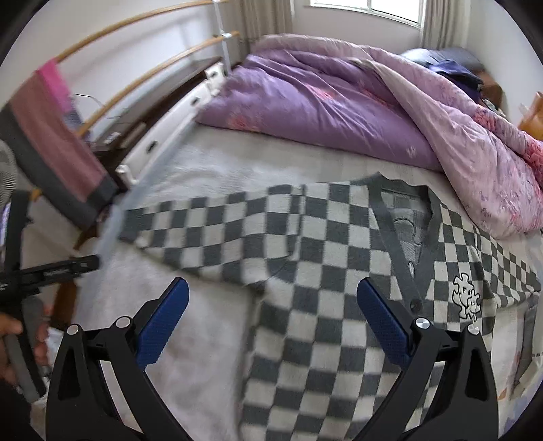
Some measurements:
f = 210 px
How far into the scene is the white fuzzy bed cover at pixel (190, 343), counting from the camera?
29.7 centimeters
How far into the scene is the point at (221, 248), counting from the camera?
38.4 centimeters
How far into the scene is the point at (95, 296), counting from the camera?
35.0 centimeters
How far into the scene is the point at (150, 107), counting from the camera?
101.0 centimeters
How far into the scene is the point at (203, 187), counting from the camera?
46.9 centimeters
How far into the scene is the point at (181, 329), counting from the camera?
31.0 centimeters
